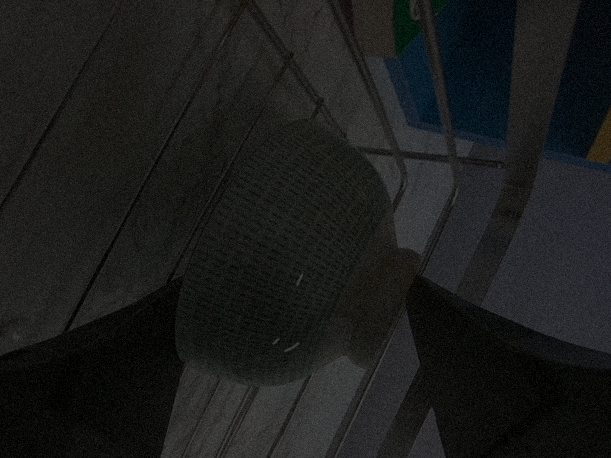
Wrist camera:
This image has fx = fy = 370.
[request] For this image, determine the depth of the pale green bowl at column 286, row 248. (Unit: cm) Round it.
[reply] 10 centimeters
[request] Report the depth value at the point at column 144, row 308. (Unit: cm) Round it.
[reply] 10 centimeters
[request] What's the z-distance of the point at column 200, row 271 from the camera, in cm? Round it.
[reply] 10 centimeters
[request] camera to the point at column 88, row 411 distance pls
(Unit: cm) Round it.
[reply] 7 centimeters
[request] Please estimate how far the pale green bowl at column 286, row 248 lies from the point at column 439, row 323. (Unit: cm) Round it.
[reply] 5 centimeters
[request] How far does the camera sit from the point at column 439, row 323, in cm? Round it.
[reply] 11 centimeters
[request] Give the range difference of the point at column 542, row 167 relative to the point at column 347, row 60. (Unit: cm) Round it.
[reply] 33 centimeters
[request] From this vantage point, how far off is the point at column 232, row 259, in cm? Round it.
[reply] 10 centimeters
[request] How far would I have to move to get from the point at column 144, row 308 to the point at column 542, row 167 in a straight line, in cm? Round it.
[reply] 60 centimeters
